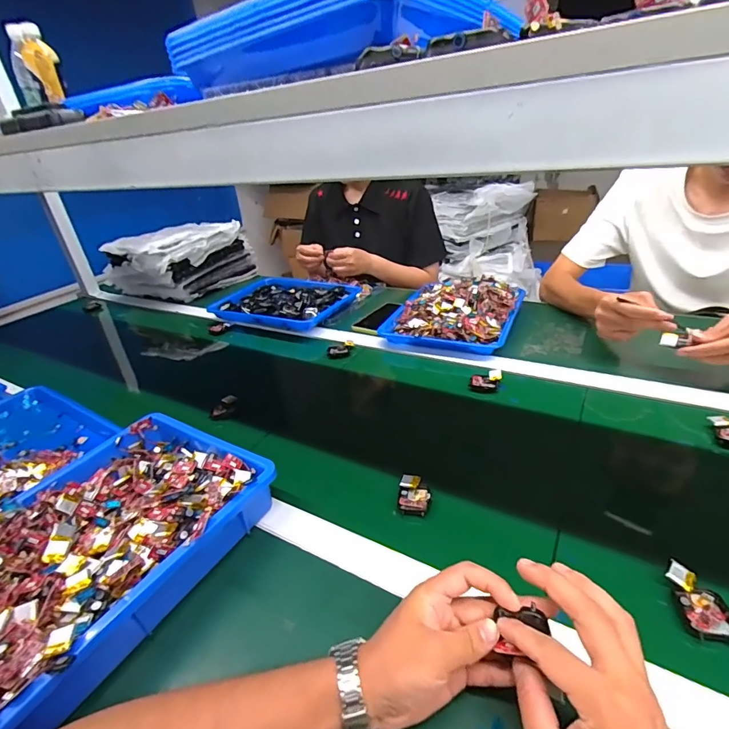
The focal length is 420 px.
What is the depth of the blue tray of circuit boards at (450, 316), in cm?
90.5
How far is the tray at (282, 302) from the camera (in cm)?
108.1
